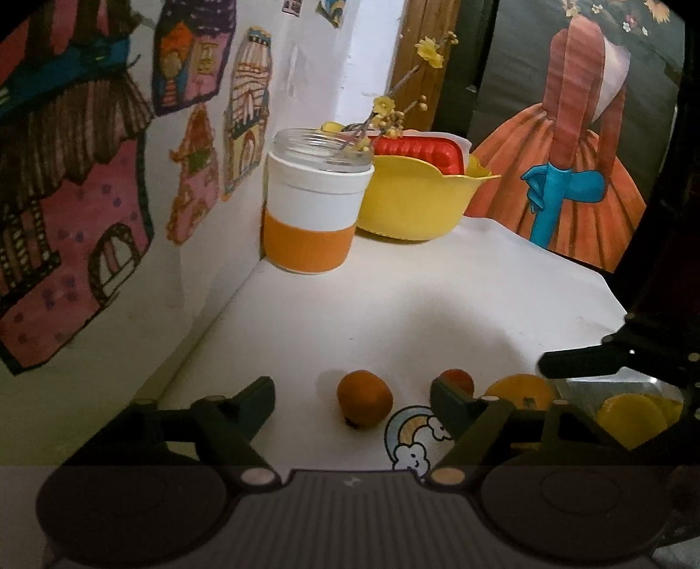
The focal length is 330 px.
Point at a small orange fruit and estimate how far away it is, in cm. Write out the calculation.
Pixel: (364, 404)
Endpoints: (339, 407), (391, 391)
Apparent size = √((391 − 339)² + (407 − 391)²) = 54 px
Real size ≈ 2.7 cm
Depth = focal length × real size / apparent size = 330 × 2.7 / 54 = 16.5 cm
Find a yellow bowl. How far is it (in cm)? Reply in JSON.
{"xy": [420, 197], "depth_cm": 28.4}
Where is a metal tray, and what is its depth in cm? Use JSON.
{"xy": [613, 385], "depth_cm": 21.6}
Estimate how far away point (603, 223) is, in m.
0.658
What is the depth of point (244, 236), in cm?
22.4
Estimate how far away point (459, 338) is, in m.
0.238
